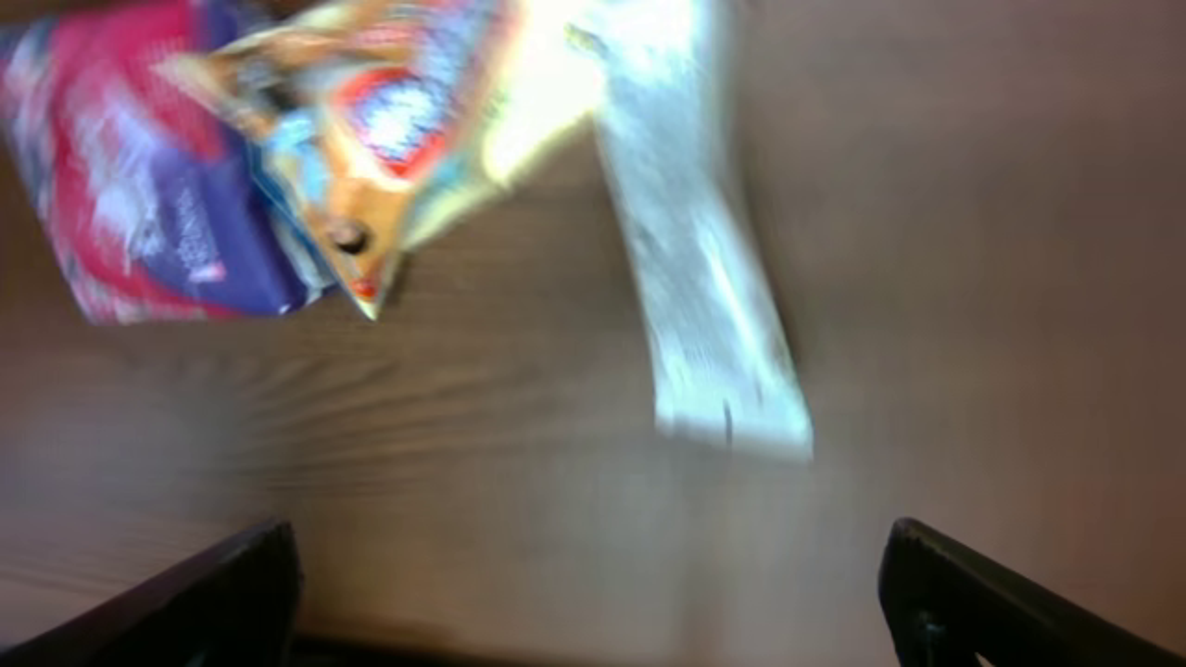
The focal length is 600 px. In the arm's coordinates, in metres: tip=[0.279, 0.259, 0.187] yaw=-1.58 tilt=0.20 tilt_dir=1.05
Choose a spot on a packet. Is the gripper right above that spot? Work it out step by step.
Packet: pixel (145, 197)
Where the gripper would land: (660, 287)
Error right in the image ~ -0.221 m
Error up in the image ~ 0.034 m
Image right, in the arm's axes = (cos(yaw), sin(yaw)) = (cos(-1.58), sin(-1.58)) = (-0.009, -1.000)
Image up, in the arm's axes = (-sin(yaw), cos(yaw)) = (1.000, -0.009)
Move = error right * image right + error up * image up = -0.221 * (-0.009, -1.000) + 0.034 * (1.000, -0.009) = (0.036, 0.221) m
Goal = tip + move = (0.279, 0.259) + (0.036, 0.221) = (0.315, 0.480) m
Distance to move = sqrt(0.036**2 + 0.221**2) = 0.224 m
Lined up (within 0.02 m)? 0.224 >= 0.02, so no
